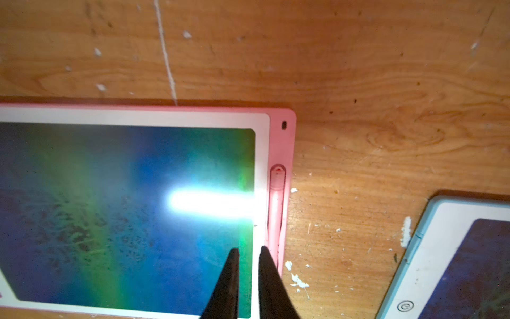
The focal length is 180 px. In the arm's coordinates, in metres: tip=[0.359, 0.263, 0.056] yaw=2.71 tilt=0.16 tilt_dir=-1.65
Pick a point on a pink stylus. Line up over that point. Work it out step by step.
Pink stylus: pixel (277, 175)
Where the gripper would land: (255, 213)
Gap right in the picture: about 0.014 m
Gap up in the picture: about 0.029 m
Picture right, in the arm's axes = (cos(yaw), sin(yaw)) = (cos(2.71), sin(2.71)) = (-0.908, 0.418)
Picture up, in the arm's axes = (-sin(yaw), cos(yaw)) = (-0.418, -0.908)
Move = gap right * picture right + gap up * picture up = 0.014 * (-0.908, 0.418) + 0.029 * (-0.418, -0.908) = (-0.025, -0.020) m
New position = tip + move = (0.359, 0.263) + (-0.025, -0.020) = (0.334, 0.243) m
Length of the move = sqrt((-0.025)^2 + (-0.020)^2) = 0.032 m
Lined up to begin with (within 0.02 m)? 0.032 >= 0.02, so no
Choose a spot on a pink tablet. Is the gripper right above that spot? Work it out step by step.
Pink tablet: pixel (135, 191)
Where the gripper would land: (255, 213)
Gap right in the picture: about -0.087 m
Gap up in the picture: about 0.015 m
Picture right, in the arm's axes = (cos(yaw), sin(yaw)) = (cos(2.71), sin(2.71)) = (-0.908, 0.418)
Picture up, in the arm's axes = (-sin(yaw), cos(yaw)) = (-0.418, -0.908)
Move = gap right * picture right + gap up * picture up = -0.087 * (-0.908, 0.418) + 0.015 * (-0.418, -0.908) = (0.073, -0.050) m
New position = tip + move = (0.359, 0.263) + (0.073, -0.050) = (0.432, 0.213) m
Length of the move = sqrt(0.073^2 + (-0.050)^2) = 0.088 m
Lined up (within 0.02 m)? 0.088 >= 0.02, so no
